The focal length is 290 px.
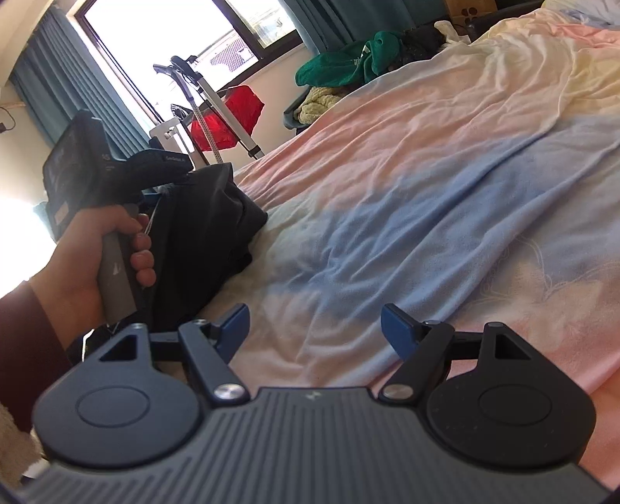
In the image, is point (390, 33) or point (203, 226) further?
point (390, 33)

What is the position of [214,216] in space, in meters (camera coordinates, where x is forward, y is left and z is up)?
(0.379, 0.138, 0.034)

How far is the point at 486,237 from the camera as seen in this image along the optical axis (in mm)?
194

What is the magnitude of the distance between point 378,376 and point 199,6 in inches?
85.86

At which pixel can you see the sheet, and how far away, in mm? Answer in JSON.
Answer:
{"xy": [426, 186], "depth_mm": 290}

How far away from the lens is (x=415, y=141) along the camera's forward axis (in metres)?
0.36

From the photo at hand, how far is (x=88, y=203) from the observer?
187 mm

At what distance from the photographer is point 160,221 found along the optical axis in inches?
13.18

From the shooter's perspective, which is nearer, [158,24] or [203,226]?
[203,226]

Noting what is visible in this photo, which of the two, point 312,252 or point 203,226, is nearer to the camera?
point 312,252

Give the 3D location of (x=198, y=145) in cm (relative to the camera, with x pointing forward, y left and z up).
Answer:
(132.7, 59.1, 48.6)

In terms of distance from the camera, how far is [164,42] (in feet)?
4.80

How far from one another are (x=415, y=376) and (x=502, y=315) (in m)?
0.13

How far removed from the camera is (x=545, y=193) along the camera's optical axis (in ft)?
0.59

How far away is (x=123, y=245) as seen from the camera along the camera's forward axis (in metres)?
0.21

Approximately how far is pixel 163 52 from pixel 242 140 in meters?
1.23

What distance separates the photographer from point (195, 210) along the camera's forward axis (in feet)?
1.22

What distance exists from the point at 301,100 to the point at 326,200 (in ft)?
4.17
